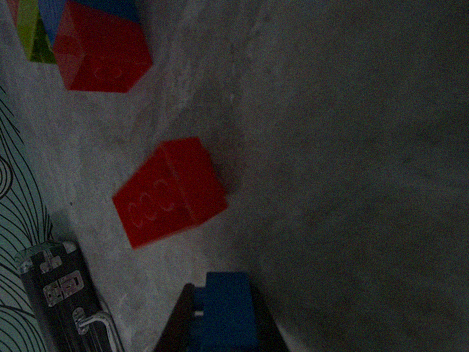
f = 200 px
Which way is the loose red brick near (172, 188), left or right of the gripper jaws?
The loose red brick near (172, 188) lies to the gripper's left.
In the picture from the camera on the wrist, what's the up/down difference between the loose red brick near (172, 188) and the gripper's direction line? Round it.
In the end effector's frame, the loose red brick near (172, 188)'s up/down displacement from the approach line is 5 cm up.
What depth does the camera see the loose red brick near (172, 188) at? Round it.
The camera is separated from the loose red brick near (172, 188) by 8 cm.
